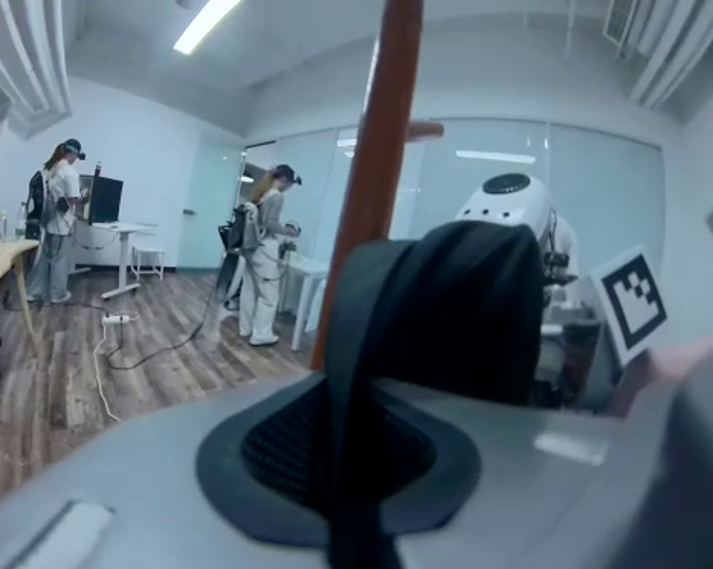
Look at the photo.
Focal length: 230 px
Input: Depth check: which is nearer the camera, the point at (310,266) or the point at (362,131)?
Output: The point at (362,131).
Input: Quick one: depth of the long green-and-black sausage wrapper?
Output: This photo doesn't show any long green-and-black sausage wrapper.
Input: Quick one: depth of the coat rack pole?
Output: Approx. 0.12m.
